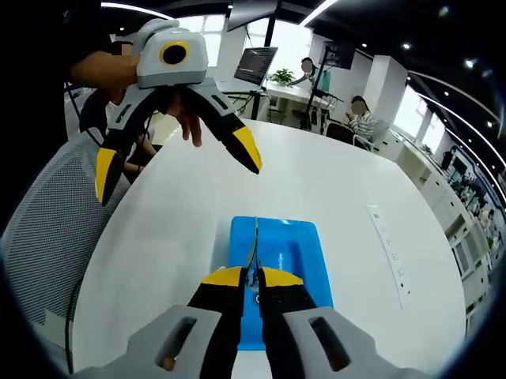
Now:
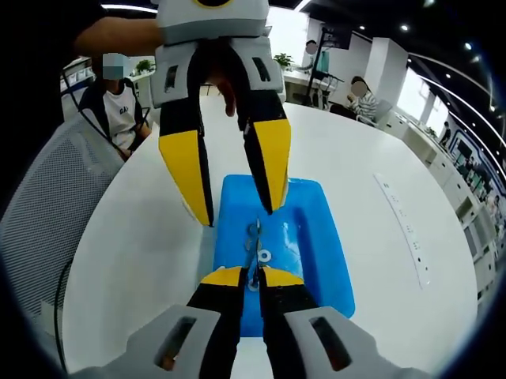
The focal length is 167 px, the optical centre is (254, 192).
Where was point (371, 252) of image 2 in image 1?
[355, 279]
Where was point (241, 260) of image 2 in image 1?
hidden
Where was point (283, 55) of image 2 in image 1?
[285, 71]
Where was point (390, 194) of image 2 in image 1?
[379, 225]
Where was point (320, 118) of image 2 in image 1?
[318, 145]
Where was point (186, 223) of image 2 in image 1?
[196, 252]
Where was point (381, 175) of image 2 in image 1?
[372, 205]
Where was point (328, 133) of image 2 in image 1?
[325, 162]
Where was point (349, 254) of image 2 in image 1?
[335, 281]
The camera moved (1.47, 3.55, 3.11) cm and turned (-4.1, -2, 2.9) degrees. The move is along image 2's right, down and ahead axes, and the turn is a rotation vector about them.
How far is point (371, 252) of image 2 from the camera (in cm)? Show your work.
Same point in image 1: (355, 279)
Lens distortion: too large to triangulate
Depth by eye: about 19.6 cm
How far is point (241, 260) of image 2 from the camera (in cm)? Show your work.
Same point in image 1: hidden, so can't triangulate
Depth by eye: about 17.6 cm
